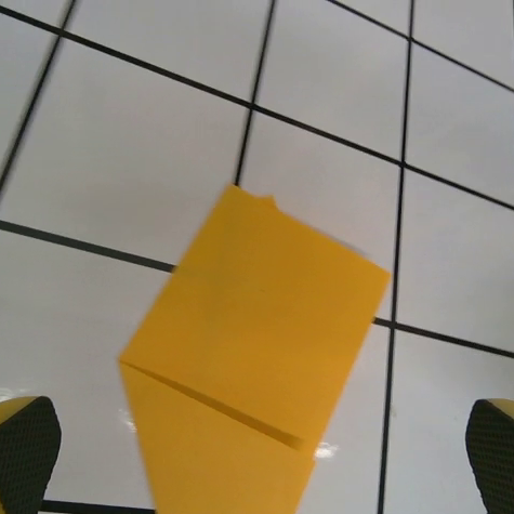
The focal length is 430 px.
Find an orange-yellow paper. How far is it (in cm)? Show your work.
Pixel: (240, 356)
Edges: (140, 328), (333, 407)
Apparent size = sqrt((333 - 140)^2 + (407 - 328)^2) = 209 px
Real size ≈ 9.9 cm
Distance from the camera = focal length * real size / apparent size = 430 * 9.9 / 209 = 20.4 cm
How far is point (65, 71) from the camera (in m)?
0.20
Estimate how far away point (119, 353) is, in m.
0.18
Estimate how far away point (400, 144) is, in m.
0.27
